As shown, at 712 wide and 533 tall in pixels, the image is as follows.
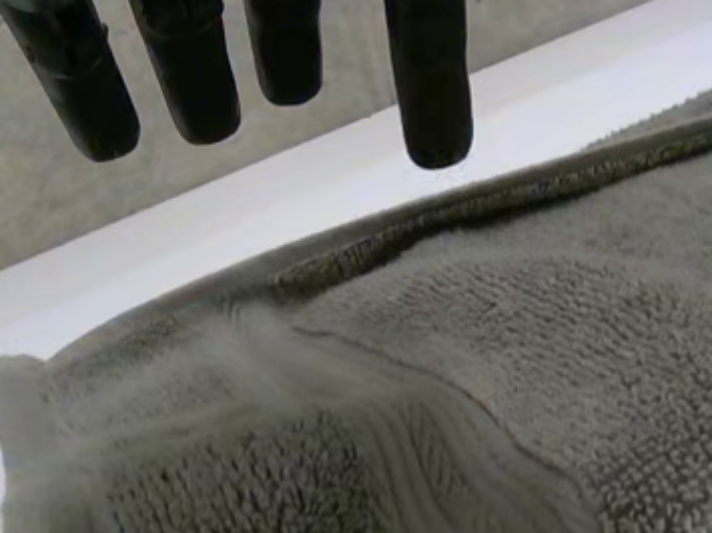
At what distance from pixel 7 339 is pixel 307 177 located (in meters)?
0.22

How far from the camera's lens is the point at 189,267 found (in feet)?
1.59

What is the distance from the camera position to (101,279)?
512 millimetres

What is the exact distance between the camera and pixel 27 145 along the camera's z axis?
590mm

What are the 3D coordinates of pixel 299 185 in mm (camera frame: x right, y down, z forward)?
(-38, -55, 565)

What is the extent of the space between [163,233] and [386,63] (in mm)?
245

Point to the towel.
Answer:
[398, 525]

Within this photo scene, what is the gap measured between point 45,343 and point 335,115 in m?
0.32

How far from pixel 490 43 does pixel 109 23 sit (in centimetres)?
31.5

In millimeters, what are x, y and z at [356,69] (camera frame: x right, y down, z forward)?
(2, -161, 669)

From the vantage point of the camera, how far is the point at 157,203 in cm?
62.7

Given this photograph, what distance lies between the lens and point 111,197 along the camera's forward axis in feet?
2.02

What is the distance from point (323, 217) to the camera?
0.50m

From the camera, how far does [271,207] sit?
21.34 inches

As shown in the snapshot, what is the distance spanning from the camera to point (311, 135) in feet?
2.17
